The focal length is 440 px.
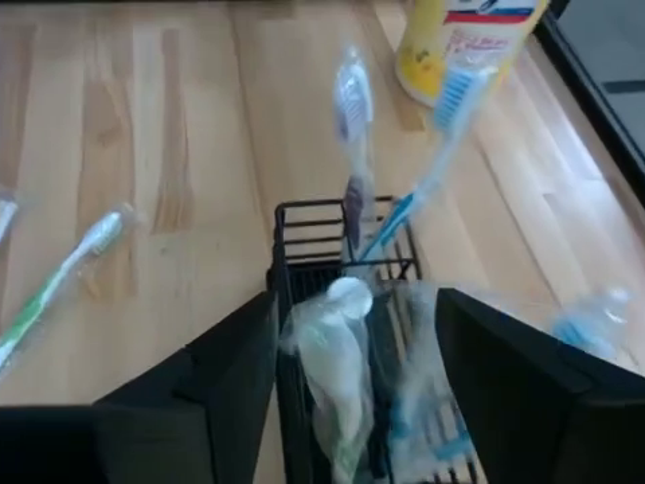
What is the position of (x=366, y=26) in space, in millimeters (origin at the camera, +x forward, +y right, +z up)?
(474, 47, 235)

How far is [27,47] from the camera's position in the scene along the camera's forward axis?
1.319ft

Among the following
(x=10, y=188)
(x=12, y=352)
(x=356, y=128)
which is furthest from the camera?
(x=10, y=188)

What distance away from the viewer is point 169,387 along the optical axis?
6.1cm

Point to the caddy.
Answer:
(347, 262)

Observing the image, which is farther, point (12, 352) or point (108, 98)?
point (108, 98)

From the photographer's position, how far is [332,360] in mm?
209

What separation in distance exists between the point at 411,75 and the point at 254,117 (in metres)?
0.154

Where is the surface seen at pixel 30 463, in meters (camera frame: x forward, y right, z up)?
(0.034, -0.023, -0.017)

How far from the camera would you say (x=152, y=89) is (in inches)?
15.68

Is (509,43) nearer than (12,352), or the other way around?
(12,352)

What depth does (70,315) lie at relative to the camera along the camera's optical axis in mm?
296

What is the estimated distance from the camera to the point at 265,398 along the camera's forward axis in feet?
0.304

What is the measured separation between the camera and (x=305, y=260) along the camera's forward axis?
0.334 m

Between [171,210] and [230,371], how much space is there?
299 millimetres

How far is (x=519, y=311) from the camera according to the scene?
340 millimetres

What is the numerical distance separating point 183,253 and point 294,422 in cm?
14.7

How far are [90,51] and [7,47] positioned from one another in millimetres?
72
